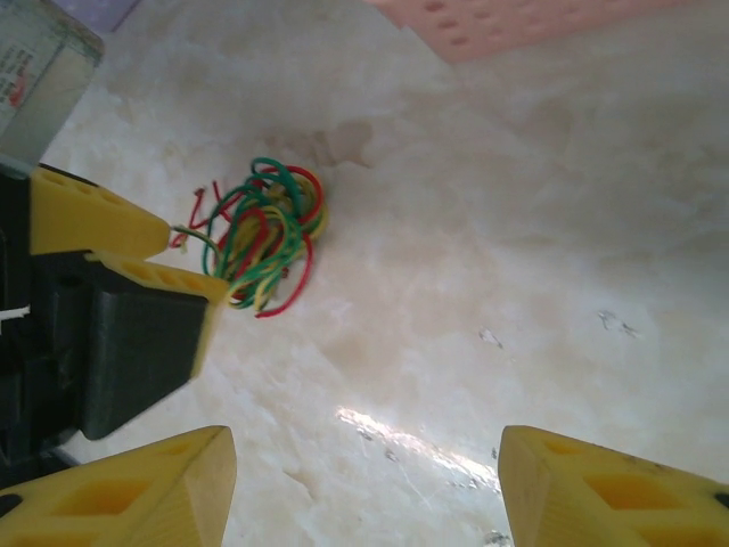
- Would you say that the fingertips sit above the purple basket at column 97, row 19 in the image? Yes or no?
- No.
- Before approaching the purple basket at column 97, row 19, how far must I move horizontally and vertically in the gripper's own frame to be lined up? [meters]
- Shift 0.20 m to the left and 0.10 m up.
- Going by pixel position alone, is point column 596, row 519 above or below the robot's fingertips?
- Point column 596, row 519 appears below the robot's fingertips in the image.
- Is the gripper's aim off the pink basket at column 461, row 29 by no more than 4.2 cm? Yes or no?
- no
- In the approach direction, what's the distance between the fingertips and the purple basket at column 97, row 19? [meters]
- Something like 0.32 m.
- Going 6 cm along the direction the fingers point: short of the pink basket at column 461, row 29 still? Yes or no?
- yes
